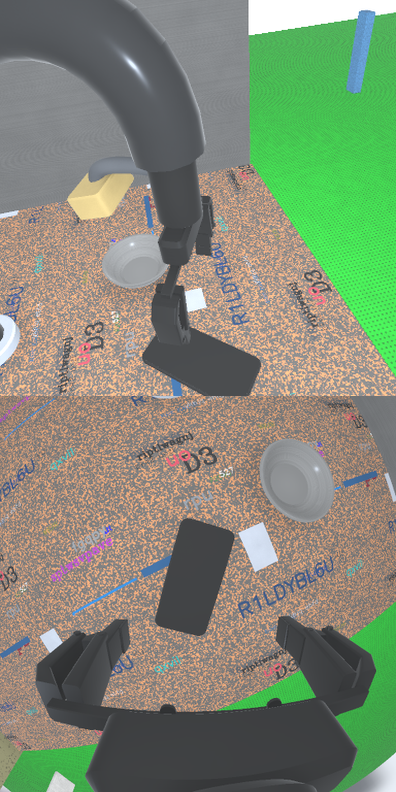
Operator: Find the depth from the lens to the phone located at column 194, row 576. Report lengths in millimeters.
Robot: 287
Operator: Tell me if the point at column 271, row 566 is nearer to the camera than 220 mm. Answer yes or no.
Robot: No.
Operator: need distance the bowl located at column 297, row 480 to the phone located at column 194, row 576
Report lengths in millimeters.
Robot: 213
